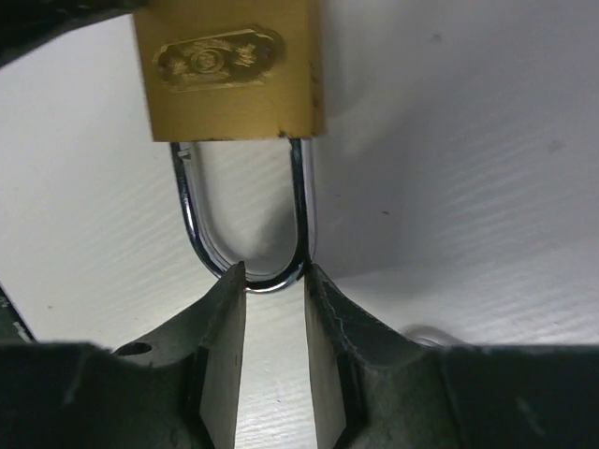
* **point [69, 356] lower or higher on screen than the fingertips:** Lower.
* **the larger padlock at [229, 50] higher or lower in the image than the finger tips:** Higher.
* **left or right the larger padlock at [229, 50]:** Left.
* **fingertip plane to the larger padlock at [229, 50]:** 3.3cm.
